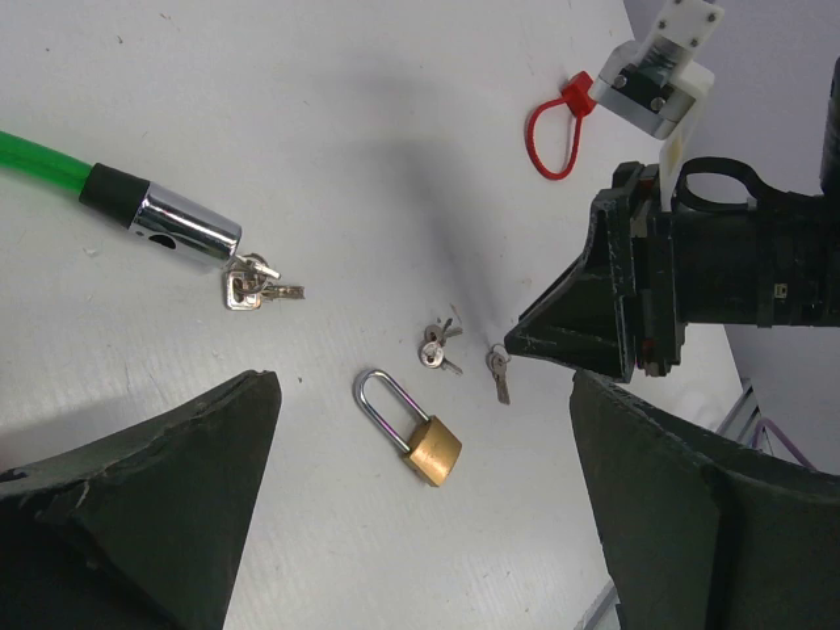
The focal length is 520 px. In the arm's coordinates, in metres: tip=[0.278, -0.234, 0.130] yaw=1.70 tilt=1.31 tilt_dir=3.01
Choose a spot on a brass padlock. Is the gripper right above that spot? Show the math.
Brass padlock: at (433, 449)
Going straight down, the gripper lands at: (252, 419)
Gap right in the picture ~ 0.099 m
Gap up in the picture ~ -0.007 m
Picture right, in the arm's axes = (cos(yaw), sin(yaw)) = (cos(1.70), sin(1.70)) = (-0.129, 0.992)
Picture up, in the arm's axes = (-sin(yaw), cos(yaw)) = (-0.992, -0.129)
Move = gap right * picture right + gap up * picture up = 0.099 * (-0.129, 0.992) + (-0.007) * (-0.992, -0.129) = (-0.006, 0.099) m
New position = tip + move = (0.278, -0.234) + (-0.006, 0.099) = (0.272, -0.135) m
Distance to move = sqrt((-0.006)**2 + 0.099**2) = 0.099 m
Lined up (within 0.02 m)? 0.099 >= 0.02, so no
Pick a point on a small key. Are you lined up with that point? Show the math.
Small key: at (496, 364)
Going straight down, the gripper lands at: (252, 419)
Gap right in the picture ~ 0.164 m
Gap up in the picture ~ 0.053 m
Picture right, in the arm's axes = (cos(yaw), sin(yaw)) = (cos(1.70), sin(1.70)) = (-0.129, 0.992)
Picture up, in the arm's axes = (-sin(yaw), cos(yaw)) = (-0.992, -0.129)
Move = gap right * picture right + gap up * picture up = 0.164 * (-0.129, 0.992) + 0.053 * (-0.992, -0.129) = (-0.074, 0.156) m
New position = tip + move = (0.278, -0.234) + (-0.074, 0.156) = (0.204, -0.078) m
Distance to move = sqrt((-0.074)**2 + 0.156**2) = 0.173 m
Lined up (within 0.02 m)? 0.173 >= 0.02, so no
